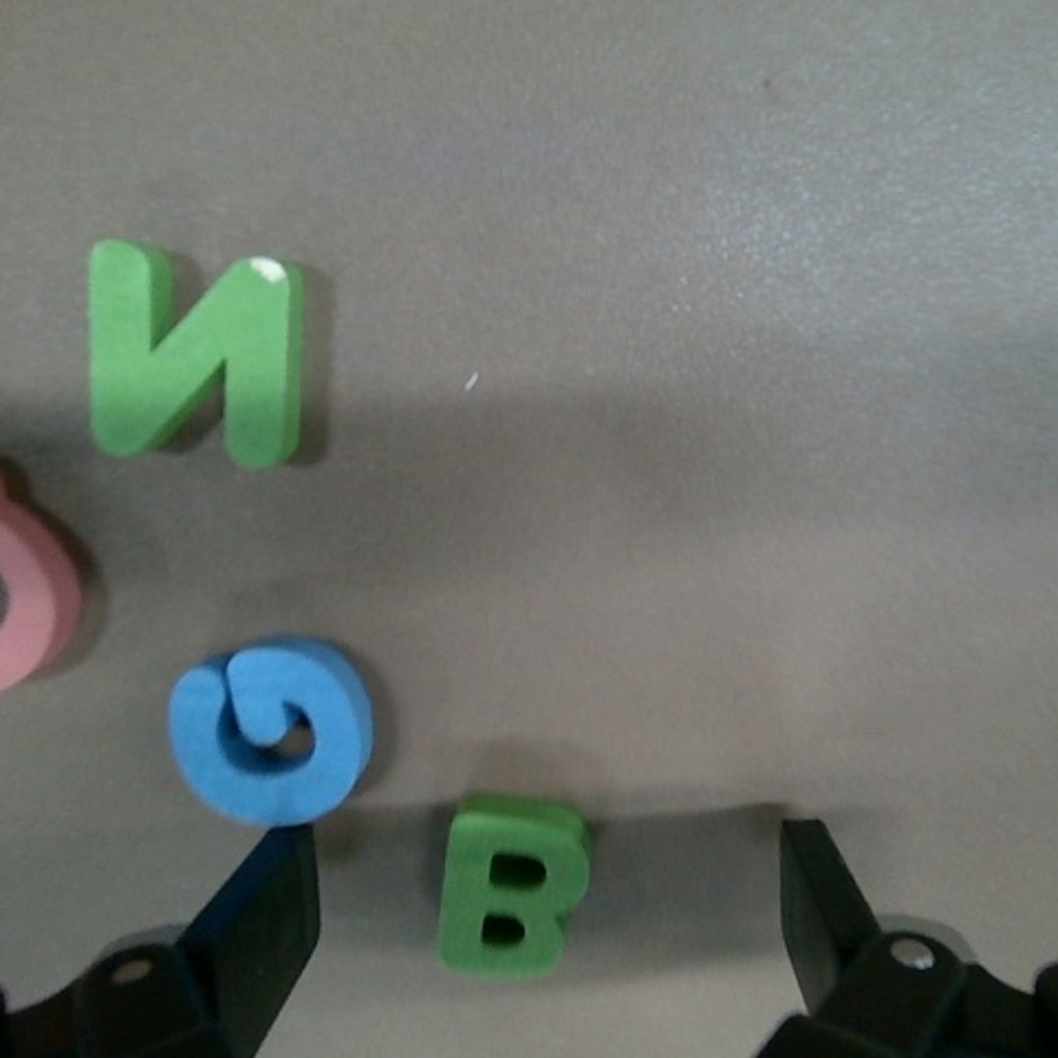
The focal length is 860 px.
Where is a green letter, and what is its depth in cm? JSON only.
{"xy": [234, 342], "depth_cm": 12.5}
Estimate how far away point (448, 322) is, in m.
0.13
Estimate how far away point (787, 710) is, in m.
0.15
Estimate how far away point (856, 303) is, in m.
0.13
